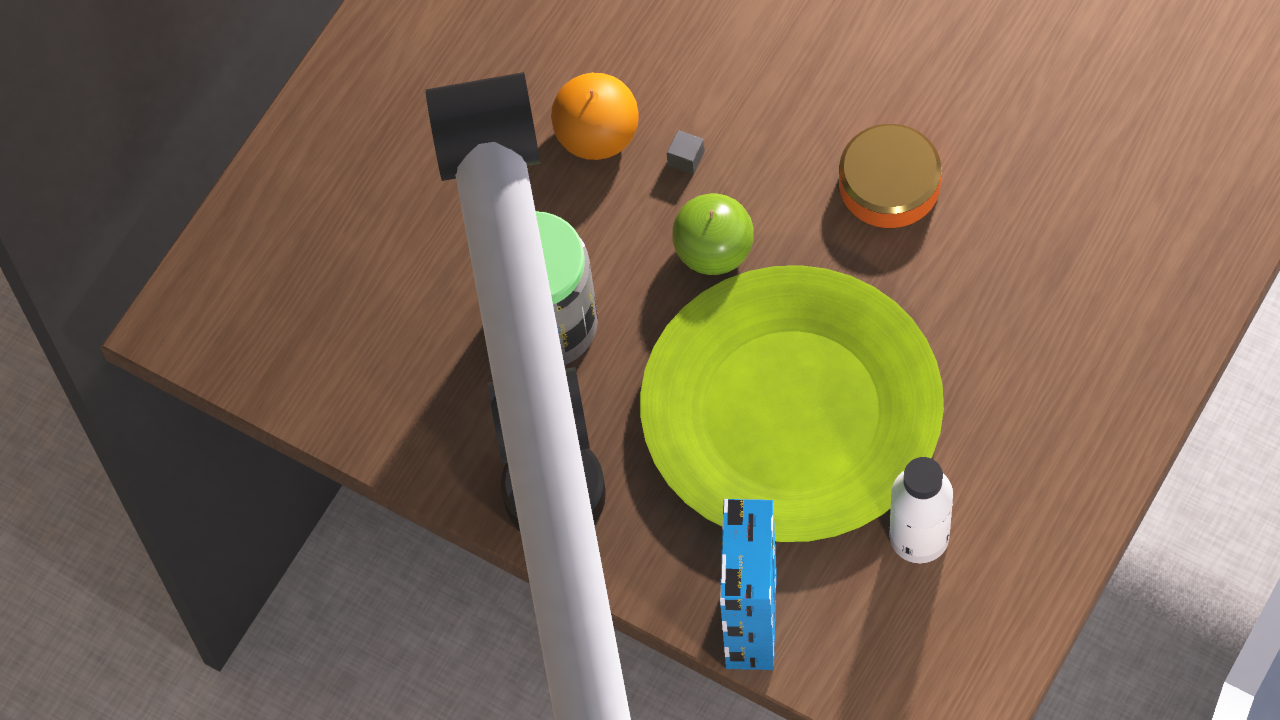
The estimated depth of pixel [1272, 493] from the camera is 3.54 m.
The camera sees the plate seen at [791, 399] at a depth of 2.68 m.
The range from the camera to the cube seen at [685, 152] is 2.76 m.
